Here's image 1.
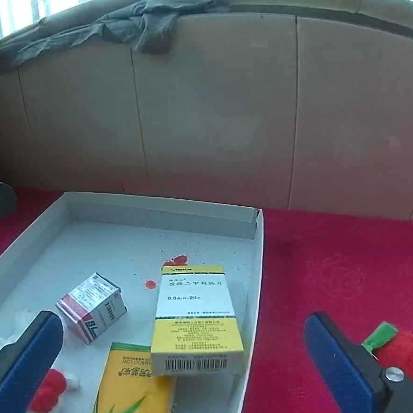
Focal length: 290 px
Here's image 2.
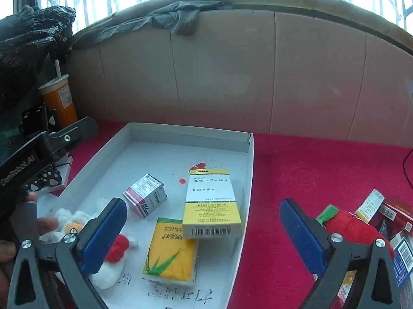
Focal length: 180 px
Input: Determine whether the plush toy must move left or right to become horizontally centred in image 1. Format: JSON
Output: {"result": "left"}
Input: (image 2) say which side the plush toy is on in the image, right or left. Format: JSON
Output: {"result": "right"}
